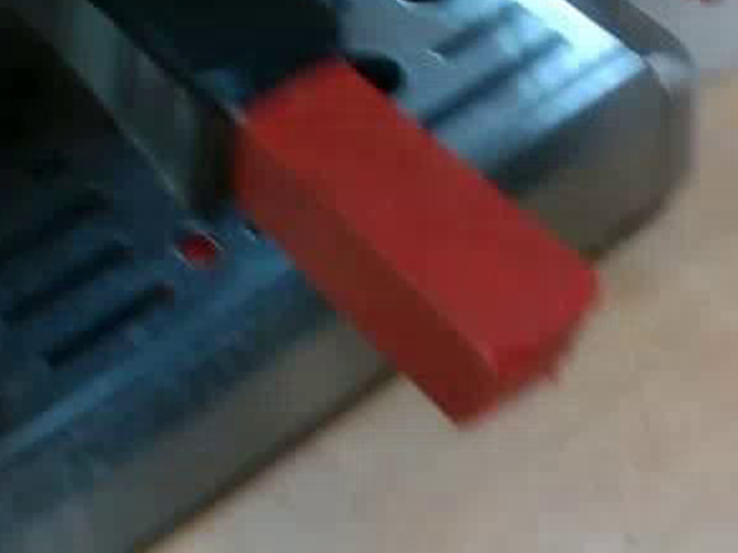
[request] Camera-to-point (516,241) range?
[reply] Around 18.1 cm
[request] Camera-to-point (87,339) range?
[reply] Around 33.3 cm
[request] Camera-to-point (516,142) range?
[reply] Around 38.9 cm
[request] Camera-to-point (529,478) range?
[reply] Around 39.3 cm
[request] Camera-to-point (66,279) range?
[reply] Around 34.3 cm
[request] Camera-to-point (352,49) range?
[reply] Around 40.2 cm
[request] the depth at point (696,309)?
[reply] Around 43.7 cm
